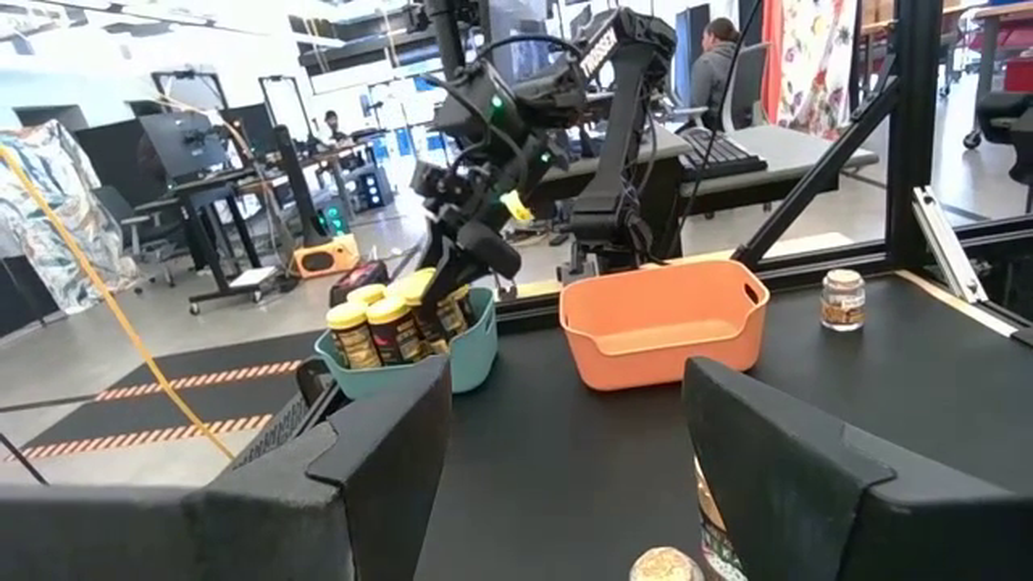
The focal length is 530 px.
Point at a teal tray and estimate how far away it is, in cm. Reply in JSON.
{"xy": [475, 346], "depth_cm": 59.4}
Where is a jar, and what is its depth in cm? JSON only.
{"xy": [844, 283], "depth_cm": 56.2}
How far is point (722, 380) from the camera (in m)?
0.090
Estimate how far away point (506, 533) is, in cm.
40.1
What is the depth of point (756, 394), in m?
0.083
